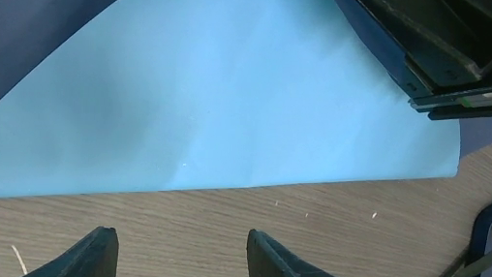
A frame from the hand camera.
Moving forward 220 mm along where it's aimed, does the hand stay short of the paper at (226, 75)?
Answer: no
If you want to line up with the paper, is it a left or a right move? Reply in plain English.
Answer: Right, judging by the image.
